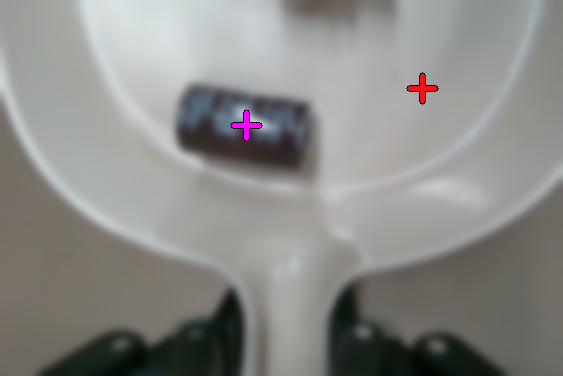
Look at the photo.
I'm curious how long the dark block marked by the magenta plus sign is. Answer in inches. 2.3 inches
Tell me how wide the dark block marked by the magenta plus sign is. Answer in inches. 1.2 inches
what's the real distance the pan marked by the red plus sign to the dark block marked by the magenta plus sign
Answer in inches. 3.3 inches
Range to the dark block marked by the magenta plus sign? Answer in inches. 7.3 inches
